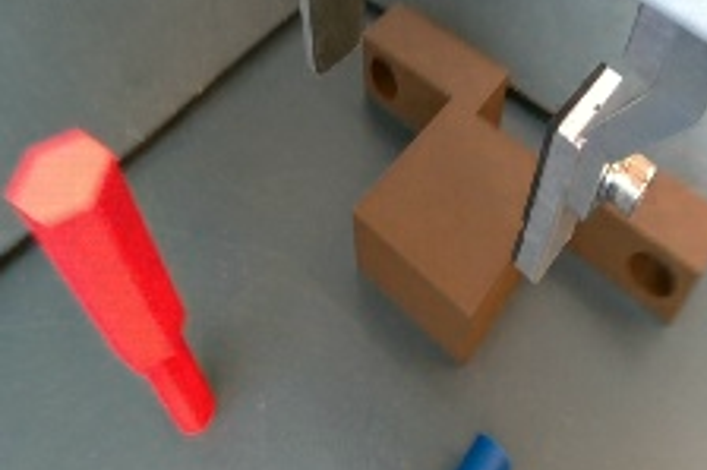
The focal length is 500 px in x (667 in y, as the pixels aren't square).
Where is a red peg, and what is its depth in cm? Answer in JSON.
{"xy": [71, 193], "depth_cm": 11.4}
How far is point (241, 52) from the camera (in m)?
0.29
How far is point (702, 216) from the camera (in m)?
0.20
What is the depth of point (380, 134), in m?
0.27
